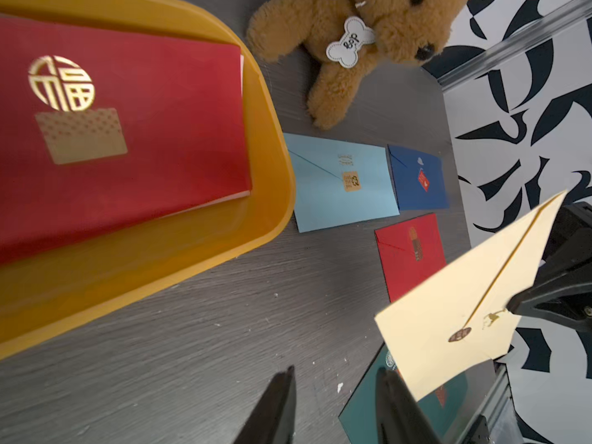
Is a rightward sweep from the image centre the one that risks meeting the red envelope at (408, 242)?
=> Yes.
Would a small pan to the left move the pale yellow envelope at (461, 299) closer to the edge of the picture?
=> Yes.
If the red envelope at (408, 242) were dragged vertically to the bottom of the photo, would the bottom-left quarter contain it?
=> No.
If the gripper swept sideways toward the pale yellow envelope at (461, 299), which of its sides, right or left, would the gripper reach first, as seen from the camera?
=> Left.
